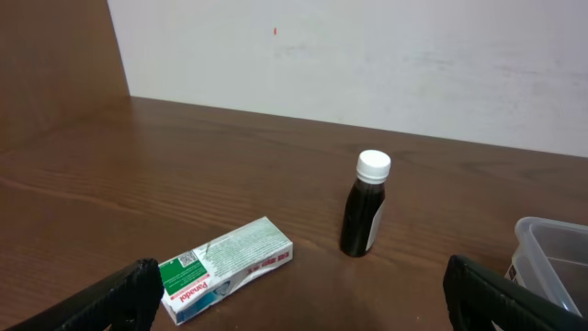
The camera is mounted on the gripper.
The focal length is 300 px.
Q1. Which way, right or left, is the correct direction to pan the camera to centre the container at (548,269)?
A1. right

Q2. Suppose someone nudged the bottle at (364,207) farther from the gripper. In the camera's view, would it shift left or right?
A2. right

Q3. If the container at (548,269) were slid sideways to the farther side edge of the photo, which edge would it reach, left or right?
A3. left

